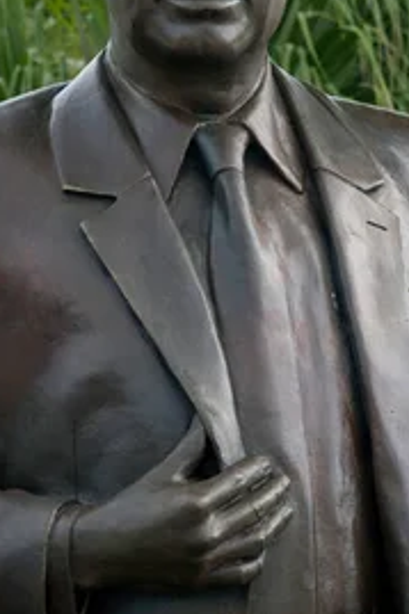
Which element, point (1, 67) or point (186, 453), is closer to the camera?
point (186, 453)

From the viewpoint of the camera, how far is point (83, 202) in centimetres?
226

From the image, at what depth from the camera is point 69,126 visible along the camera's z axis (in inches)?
92.2

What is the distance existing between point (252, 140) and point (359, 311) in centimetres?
25

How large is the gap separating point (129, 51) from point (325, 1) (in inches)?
169

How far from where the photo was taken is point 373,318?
89.9 inches

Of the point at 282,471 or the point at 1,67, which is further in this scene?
the point at 1,67

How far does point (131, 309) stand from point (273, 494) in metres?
0.26

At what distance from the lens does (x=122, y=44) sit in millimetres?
2340

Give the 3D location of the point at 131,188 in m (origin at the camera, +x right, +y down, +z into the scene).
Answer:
(-0.08, -0.14, 2.26)

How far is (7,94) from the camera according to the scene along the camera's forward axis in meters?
6.28

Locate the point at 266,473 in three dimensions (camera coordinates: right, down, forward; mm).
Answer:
(67, 180, 2119)

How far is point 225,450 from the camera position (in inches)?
83.7

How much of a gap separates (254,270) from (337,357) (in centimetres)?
14

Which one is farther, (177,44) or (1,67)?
(1,67)

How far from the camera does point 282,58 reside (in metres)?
6.11

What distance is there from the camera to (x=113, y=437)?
218 centimetres

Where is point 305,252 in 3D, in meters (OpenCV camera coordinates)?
(0.12, -0.06, 2.31)

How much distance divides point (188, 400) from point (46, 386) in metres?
0.17

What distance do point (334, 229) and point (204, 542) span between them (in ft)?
1.49

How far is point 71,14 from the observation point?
6.67m
